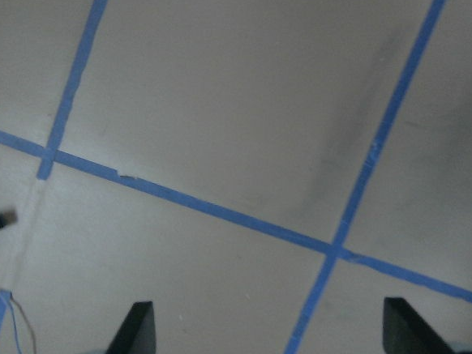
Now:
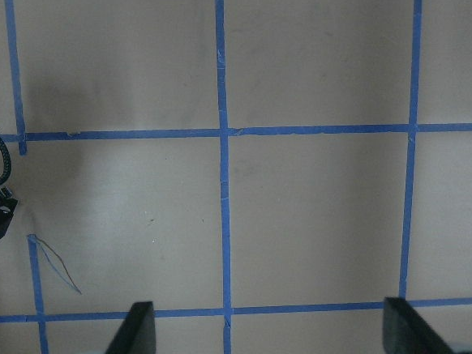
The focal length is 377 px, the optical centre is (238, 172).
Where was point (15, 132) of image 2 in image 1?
[43, 143]
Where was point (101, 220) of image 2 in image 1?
[114, 307]
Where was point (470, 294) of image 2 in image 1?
out of view
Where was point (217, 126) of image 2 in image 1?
[329, 240]
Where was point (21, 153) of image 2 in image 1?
[40, 176]
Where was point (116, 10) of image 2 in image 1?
[260, 29]
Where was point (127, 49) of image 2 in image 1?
[252, 89]
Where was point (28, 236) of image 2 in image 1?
[1, 291]
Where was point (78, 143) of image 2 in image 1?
[125, 192]
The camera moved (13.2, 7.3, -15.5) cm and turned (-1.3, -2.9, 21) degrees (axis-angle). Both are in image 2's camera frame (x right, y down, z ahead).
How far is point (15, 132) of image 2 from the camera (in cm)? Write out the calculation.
In image 1: (43, 143)
Lens distortion: small
Corrected for the turn = (43, 143) rotated by (1.3, 2.9, -21) degrees = (67, 202)
Parallax in y = 202 - 132 = 70 px
Pixels from centre = 202 - 172 = 30 px
Depth = (focal length * move down - pixels from centre * move ahead) / parallax = (377 * 7.3 - 30 * (-15.5)) / 70 = (2752.1 - (-465)) / 70 = 3217.1 / 70 = 46.0 cm
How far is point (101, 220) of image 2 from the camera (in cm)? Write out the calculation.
In image 1: (114, 307)
Lens distortion: small
Corrected for the turn = (114, 307) rotated by (1.3, 2.9, -21) degrees = (189, 327)
Parallax in y = 327 - 220 = 107 px
Pixels from centre = 327 - 172 = 155 px
Depth = (focal length * move down - pixels from centre * move ahead) / parallax = (377 * 7.3 - 155 * (-15.5)) / 107 = (2752.1 - (-2402.5)) / 107 = 5154.6 / 107 = 48.2 cm
